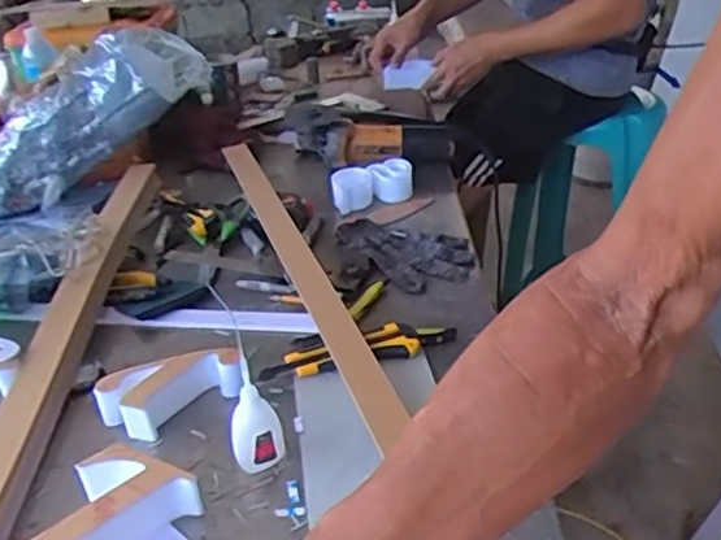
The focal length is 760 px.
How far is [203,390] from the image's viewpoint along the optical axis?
758mm

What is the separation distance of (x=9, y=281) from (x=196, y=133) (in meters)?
0.49

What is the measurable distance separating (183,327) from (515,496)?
0.59m

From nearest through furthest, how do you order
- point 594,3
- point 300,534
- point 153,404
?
point 300,534 → point 153,404 → point 594,3

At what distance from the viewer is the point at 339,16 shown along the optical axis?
2.19 meters

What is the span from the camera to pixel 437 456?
1.181 feet

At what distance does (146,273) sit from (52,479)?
1.021 feet

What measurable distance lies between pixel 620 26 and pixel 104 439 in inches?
47.82

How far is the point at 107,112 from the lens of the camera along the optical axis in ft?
3.55

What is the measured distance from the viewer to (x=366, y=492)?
1.173 feet

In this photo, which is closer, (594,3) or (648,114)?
(594,3)

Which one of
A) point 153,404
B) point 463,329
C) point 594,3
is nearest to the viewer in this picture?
point 153,404

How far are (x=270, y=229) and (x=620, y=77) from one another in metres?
0.92

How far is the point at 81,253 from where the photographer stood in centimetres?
93.4

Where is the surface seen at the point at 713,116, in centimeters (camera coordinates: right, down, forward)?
(13.7, -6.0, 29.4)

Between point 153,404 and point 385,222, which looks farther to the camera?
point 385,222

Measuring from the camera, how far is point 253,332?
0.86 m

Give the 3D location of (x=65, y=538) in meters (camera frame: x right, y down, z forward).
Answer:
(-0.217, 0.197, 0.568)

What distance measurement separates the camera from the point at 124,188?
1.11 metres

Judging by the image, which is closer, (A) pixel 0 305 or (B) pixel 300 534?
(B) pixel 300 534

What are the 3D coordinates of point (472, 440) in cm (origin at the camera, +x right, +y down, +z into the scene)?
(5.3, 8.1, 36.0)

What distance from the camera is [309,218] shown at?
1061 mm

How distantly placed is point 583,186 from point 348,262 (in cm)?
199.8
